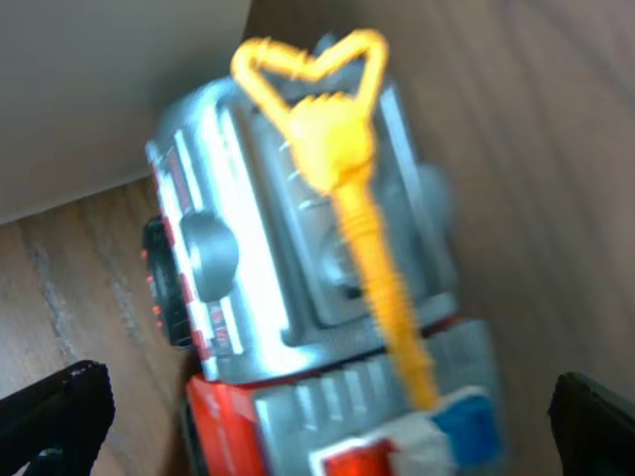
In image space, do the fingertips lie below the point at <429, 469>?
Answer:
no
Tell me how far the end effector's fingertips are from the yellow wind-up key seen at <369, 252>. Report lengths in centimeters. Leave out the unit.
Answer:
4.0
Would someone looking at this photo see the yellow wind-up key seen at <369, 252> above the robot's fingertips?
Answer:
yes
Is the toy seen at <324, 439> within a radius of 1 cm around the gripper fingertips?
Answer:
no
